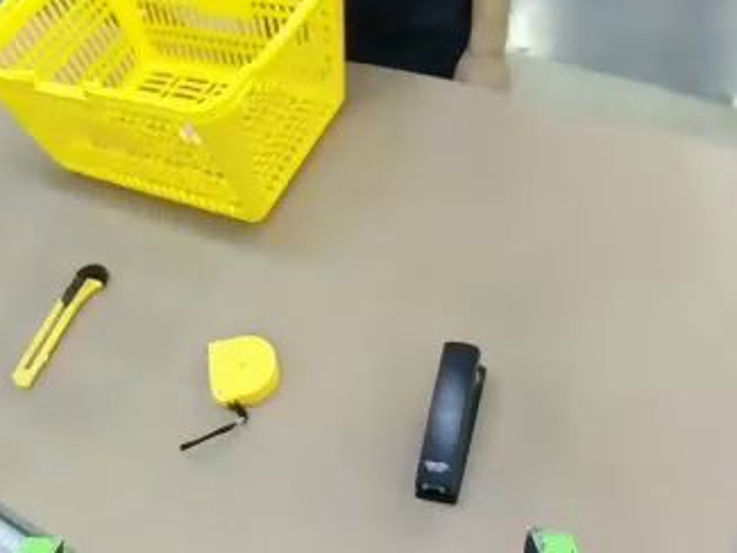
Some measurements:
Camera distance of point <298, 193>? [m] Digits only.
0.808
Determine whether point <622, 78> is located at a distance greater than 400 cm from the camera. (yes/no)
No
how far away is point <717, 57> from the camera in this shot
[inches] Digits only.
84.9
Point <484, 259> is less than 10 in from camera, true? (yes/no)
No
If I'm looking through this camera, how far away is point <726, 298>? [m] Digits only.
0.669
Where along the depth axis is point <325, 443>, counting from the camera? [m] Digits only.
0.650
